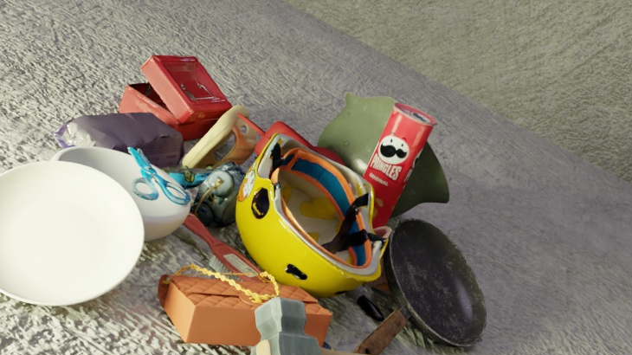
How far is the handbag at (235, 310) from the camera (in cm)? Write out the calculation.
Edge pixels: (162, 309), (331, 313)
True size across the line of sight ≈ 19.3 cm
Size in pixels = √((331 - 162)² + (313 - 309)²) = 169 px
Focal length ≈ 790 px
Distance = focal length · true size / size in pixels = 790 · 19.3 / 169 = 90.2 cm
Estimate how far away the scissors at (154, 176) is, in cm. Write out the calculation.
Edge pixels: (128, 148), (188, 203)
True size across the line of sight ≈ 10.4 cm
Size in pixels = √((188 - 128)² + (203 - 148)²) = 81 px
Distance = focal length · true size / size in pixels = 790 · 10.4 / 81 = 101.4 cm
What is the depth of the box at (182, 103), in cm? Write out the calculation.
Edge pixels: (141, 66), (231, 106)
True size across the line of sight ≈ 17.2 cm
Size in pixels = √((231 - 141)² + (106 - 66)²) = 98 px
Distance = focal length · true size / size in pixels = 790 · 17.2 / 98 = 138.7 cm
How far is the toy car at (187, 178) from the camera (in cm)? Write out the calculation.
Edge pixels: (163, 169), (212, 170)
True size across the line of sight ≈ 7.2 cm
Size in pixels = √((212 - 163)² + (170 - 169)²) = 49 px
Distance = focal length · true size / size in pixels = 790 · 7.2 / 49 = 116.1 cm
